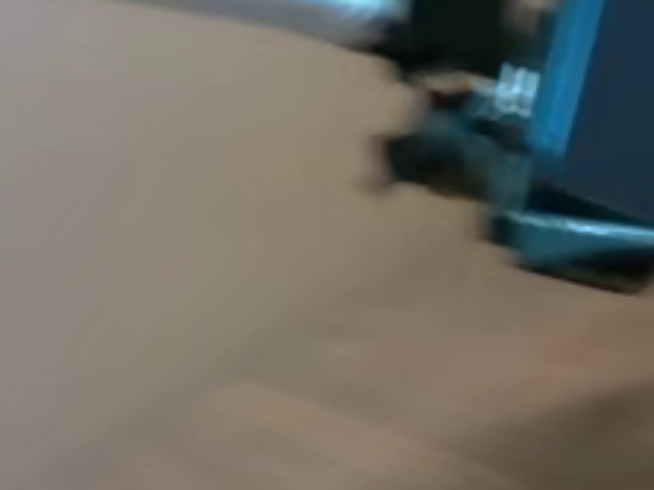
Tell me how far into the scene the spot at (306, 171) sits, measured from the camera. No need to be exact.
I'd estimate 103 cm.
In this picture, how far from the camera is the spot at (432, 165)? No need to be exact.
The depth is 45 cm.
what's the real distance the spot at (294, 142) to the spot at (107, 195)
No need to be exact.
They're about 19 cm apart.
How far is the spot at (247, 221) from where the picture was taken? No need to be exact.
About 102 cm.
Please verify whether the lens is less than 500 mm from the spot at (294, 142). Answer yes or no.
No
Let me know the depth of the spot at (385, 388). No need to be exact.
78 cm or so.
